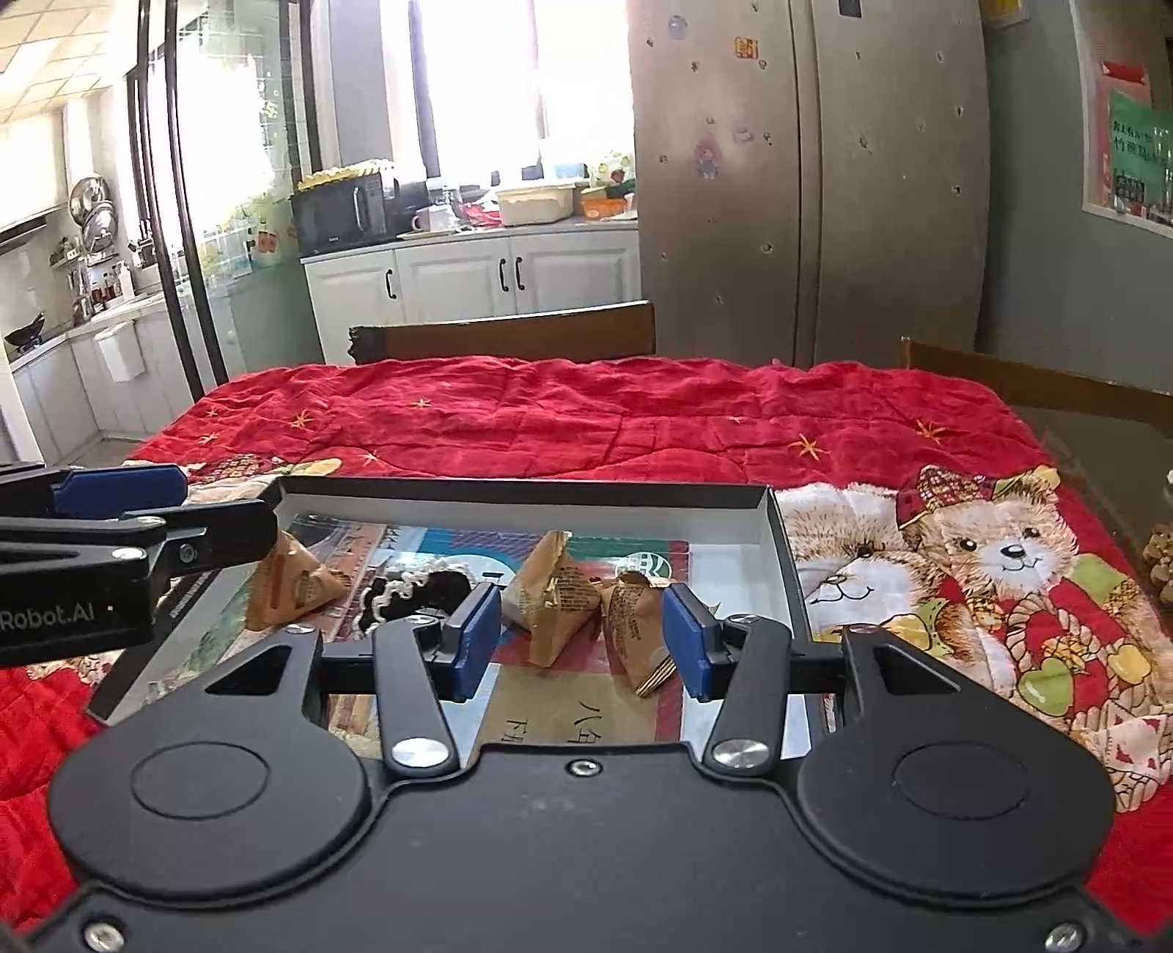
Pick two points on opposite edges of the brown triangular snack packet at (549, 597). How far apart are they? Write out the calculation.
True size ≈ 3.7 cm
Endpoints: (517, 571), (582, 623)
Size in the image = sqrt((582 - 517)^2 + (623 - 571)^2) = 83 px
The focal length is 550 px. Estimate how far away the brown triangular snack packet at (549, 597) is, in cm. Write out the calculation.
Distance from the camera = focal length * true size / size in the image = 550 * 3.7 / 83 = 24.5 cm
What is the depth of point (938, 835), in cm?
3.6
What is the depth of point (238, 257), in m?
1.72
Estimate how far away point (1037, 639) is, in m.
0.20
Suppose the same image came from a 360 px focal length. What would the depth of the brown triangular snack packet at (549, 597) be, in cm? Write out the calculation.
Distance from the camera = focal length * true size / size in the image = 360 * 3.7 / 83 = 16.0 cm
